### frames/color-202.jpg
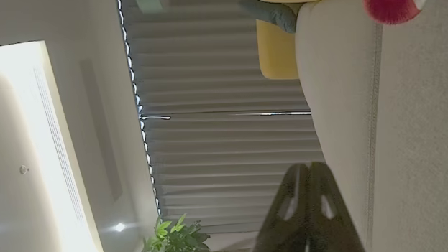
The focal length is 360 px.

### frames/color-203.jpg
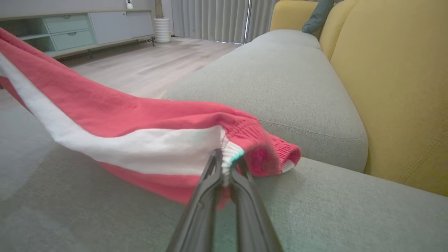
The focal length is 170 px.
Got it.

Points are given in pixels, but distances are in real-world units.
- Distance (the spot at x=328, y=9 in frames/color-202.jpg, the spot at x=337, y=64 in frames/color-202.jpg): 33 centimetres
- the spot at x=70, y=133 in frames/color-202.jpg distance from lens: 355 centimetres
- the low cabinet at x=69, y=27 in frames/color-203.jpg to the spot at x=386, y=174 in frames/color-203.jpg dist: 257 centimetres
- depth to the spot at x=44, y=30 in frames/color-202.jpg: 329 centimetres
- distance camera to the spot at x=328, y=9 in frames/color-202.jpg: 104 centimetres
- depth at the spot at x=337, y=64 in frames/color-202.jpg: 78 centimetres
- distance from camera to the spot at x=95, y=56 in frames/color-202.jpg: 408 centimetres
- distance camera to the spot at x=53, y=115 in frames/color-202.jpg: 332 centimetres
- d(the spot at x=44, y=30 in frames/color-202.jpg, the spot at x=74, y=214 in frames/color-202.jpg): 161 centimetres
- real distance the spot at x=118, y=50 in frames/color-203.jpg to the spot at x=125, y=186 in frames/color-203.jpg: 298 centimetres
